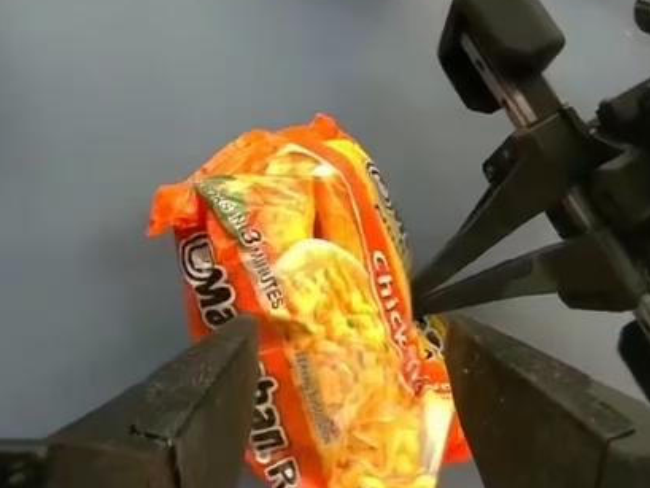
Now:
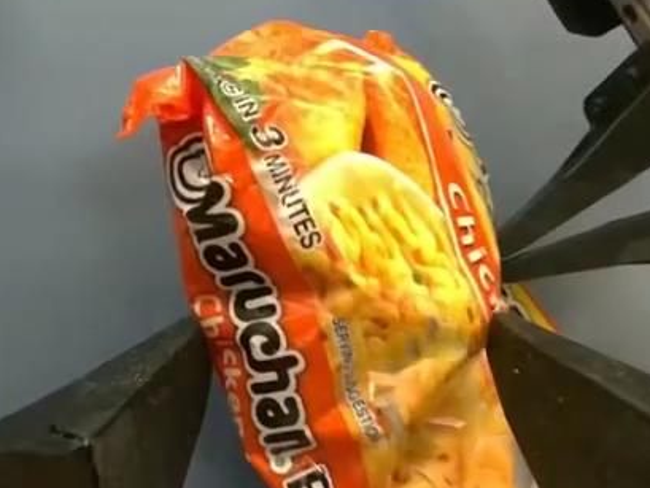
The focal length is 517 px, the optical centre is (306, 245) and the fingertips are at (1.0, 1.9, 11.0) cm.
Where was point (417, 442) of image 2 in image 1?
[354, 439]
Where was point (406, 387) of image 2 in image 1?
[348, 400]
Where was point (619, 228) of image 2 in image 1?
[502, 270]
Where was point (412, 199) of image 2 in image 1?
[349, 267]
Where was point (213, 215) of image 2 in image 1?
[214, 289]
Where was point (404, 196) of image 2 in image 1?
[344, 265]
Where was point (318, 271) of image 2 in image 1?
[283, 322]
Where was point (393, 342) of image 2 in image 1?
[337, 369]
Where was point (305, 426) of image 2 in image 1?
[280, 428]
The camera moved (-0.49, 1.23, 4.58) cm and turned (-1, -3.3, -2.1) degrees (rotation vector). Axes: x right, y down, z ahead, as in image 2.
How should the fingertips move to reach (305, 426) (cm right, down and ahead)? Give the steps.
In image 1: (280, 428)
Lens distortion: too large to triangulate
Estimated depth ≈ 9.7 cm
Right of the camera = (x - centre x) * depth / focal length = (305 - 306) * 9.7 / 517 = 0.0 cm
Down from the camera = (y - centre y) * depth / focal length = (426 - 245) * 9.7 / 517 = 3.4 cm
From the fingertips = (right, down, depth) - fingertips = (0.0, 3.4, 9.7) - (1.0, 1.9, 11.0) = (-1.0, 1.5, -1.3) cm
Between the fingers? yes
